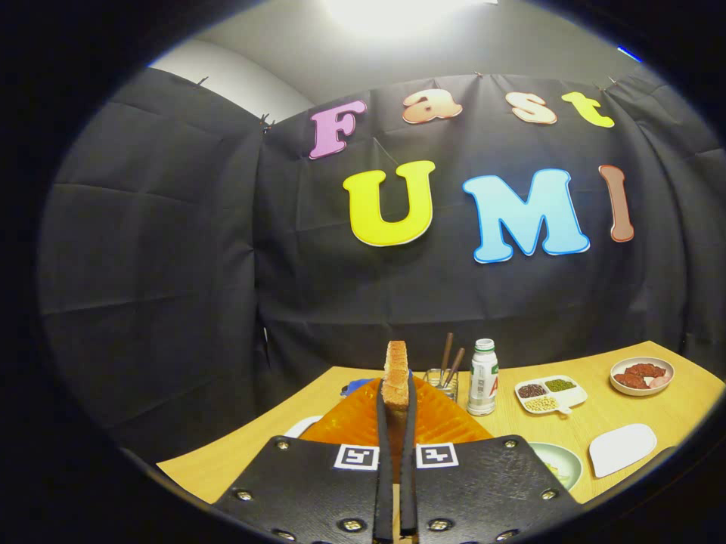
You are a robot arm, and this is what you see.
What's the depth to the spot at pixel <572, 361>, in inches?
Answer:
about 19.0 in
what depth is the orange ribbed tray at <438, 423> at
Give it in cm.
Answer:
about 8.0 cm
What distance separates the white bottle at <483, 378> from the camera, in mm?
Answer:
about 380 mm
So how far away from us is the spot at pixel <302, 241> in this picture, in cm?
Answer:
about 86.2 cm
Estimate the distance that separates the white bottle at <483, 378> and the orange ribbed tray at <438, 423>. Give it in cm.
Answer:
about 38.7 cm
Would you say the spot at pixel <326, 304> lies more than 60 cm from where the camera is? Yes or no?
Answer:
yes
